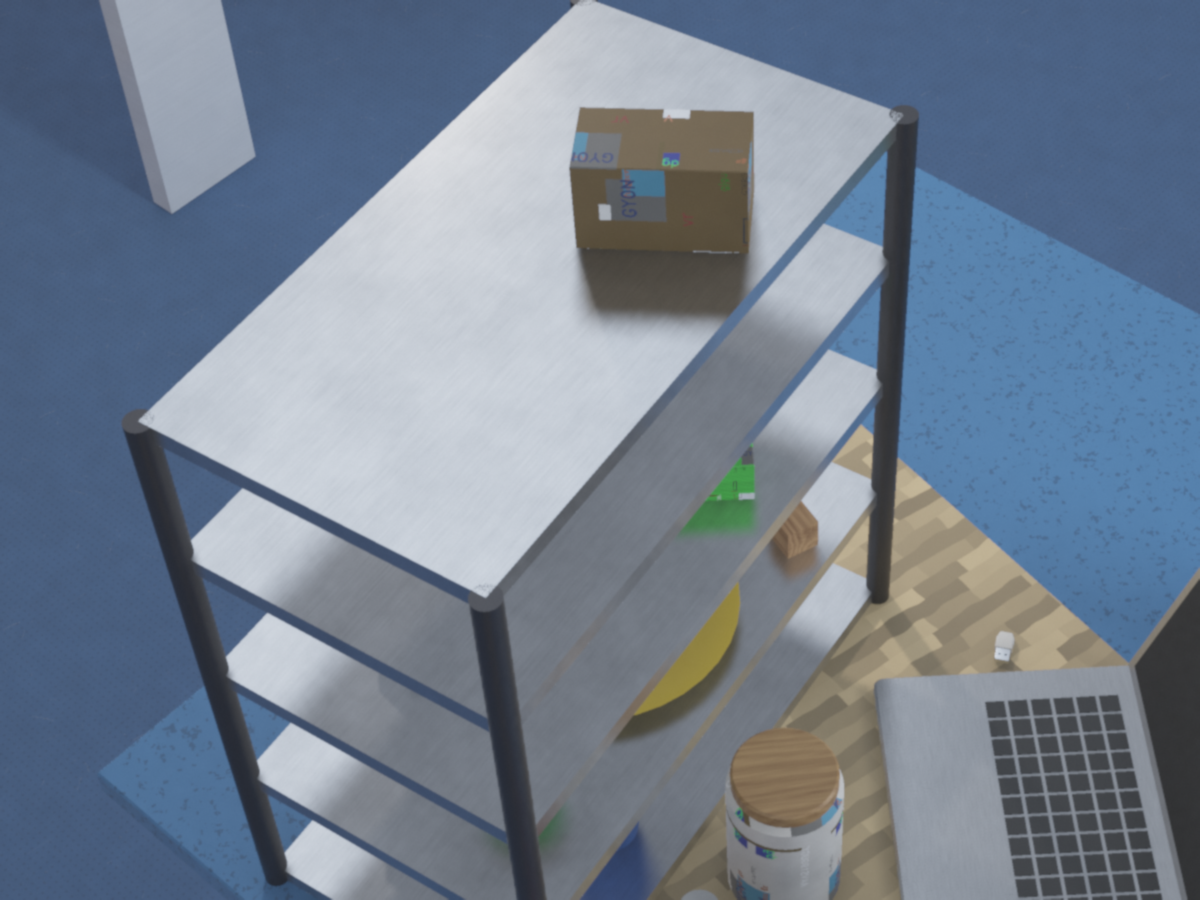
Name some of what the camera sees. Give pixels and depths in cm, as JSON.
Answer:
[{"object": "USB stick", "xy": [1004, 647], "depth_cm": 194.0}, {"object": "jar", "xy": [784, 817], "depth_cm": 167.3}]

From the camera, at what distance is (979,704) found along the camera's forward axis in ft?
6.223

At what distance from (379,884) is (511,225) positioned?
0.581 metres

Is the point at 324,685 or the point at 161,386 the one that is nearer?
the point at 324,685

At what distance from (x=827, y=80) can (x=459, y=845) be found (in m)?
2.364

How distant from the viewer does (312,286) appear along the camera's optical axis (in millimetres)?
1507

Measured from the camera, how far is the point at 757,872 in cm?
173.3

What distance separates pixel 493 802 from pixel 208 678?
0.235m

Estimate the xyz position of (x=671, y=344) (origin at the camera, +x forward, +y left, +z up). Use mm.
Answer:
(1452, -46, 68)

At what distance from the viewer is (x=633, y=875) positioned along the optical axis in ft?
5.910

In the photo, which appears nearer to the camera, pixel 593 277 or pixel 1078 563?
pixel 593 277

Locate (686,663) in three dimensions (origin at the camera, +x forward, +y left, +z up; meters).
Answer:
(1.759, -0.067, -0.166)

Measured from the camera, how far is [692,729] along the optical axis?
173.2 cm

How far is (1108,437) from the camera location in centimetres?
210.3

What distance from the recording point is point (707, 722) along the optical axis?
1743 millimetres

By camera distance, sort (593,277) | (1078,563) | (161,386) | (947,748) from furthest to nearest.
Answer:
(161,386) → (1078,563) → (947,748) → (593,277)

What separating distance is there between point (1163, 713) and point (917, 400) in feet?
1.422

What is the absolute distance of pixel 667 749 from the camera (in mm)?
1721
